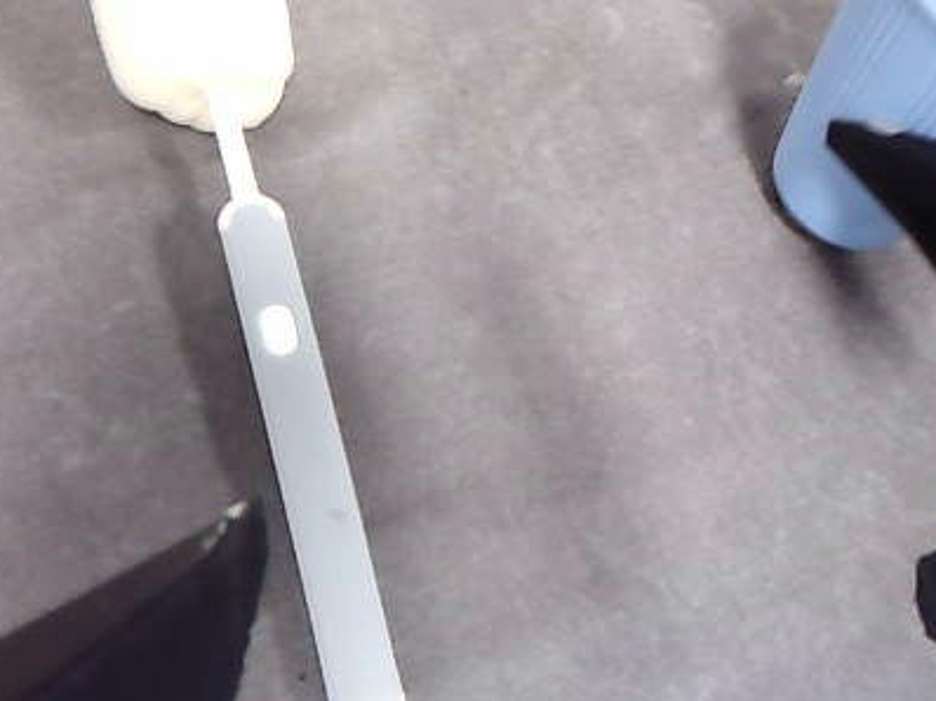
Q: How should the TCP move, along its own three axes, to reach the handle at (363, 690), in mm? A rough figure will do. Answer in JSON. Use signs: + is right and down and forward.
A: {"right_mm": -63, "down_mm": 117, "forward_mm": 113}
